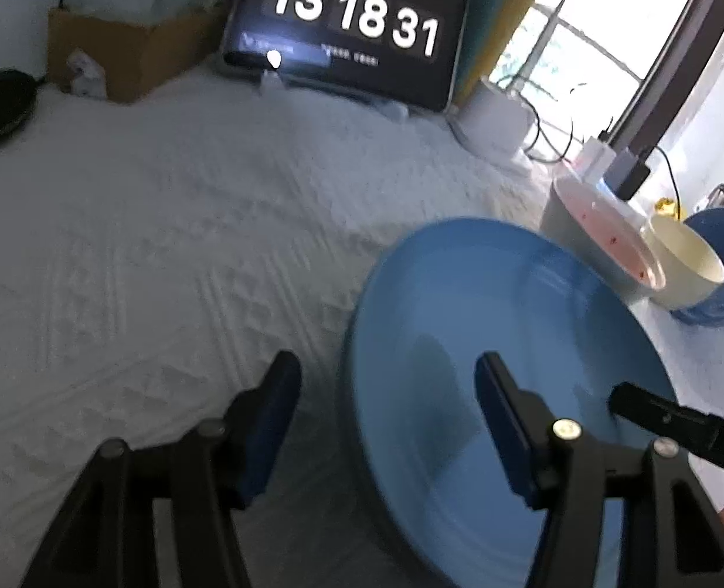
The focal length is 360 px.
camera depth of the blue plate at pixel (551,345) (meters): 0.17
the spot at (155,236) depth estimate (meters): 0.15
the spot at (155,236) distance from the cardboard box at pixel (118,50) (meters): 0.17
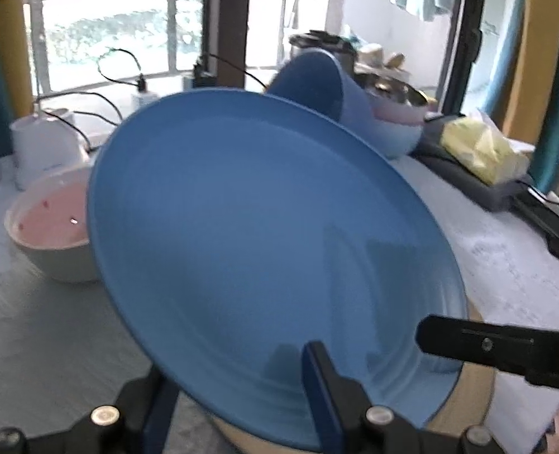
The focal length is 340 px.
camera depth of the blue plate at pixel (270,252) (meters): 0.15
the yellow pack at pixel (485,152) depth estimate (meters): 0.42
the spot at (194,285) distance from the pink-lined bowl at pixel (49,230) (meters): 0.21
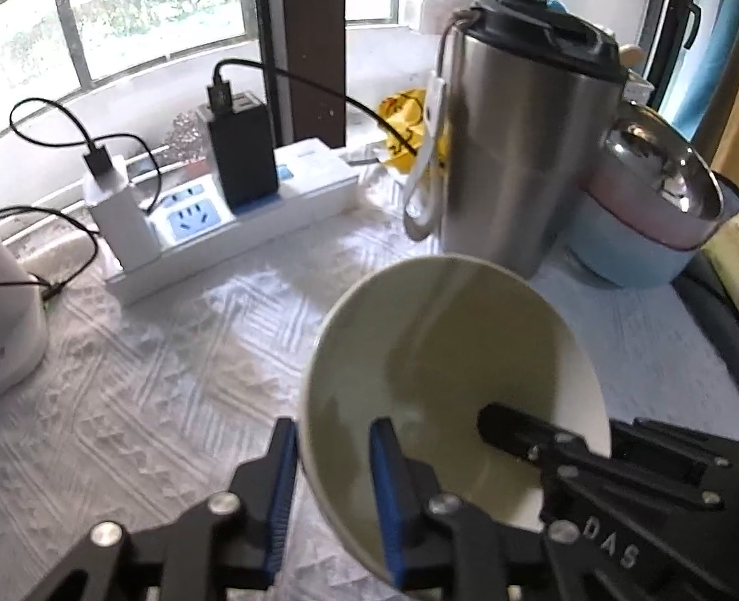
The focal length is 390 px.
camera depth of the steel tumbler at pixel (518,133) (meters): 0.16
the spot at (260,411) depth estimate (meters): 0.19
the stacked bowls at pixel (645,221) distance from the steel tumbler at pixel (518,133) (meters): 0.10
